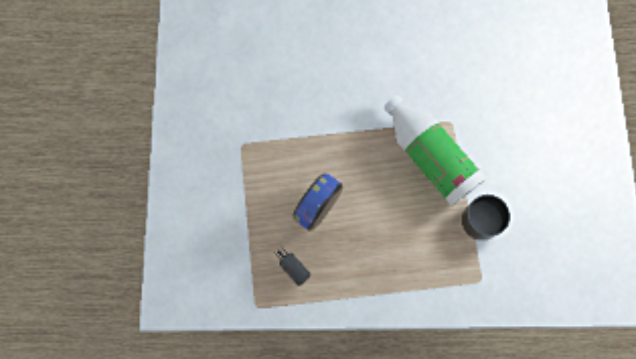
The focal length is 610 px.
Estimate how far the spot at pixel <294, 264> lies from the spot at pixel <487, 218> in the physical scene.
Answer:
0.302 m
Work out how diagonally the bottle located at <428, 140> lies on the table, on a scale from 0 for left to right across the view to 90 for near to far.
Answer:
52 deg
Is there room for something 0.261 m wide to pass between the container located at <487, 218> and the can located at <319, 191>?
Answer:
Nope
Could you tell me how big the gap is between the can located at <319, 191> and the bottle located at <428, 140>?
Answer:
0.112 m
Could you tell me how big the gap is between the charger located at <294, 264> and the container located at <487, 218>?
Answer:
0.243 m
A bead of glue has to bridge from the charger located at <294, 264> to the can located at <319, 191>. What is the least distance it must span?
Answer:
0.040 m
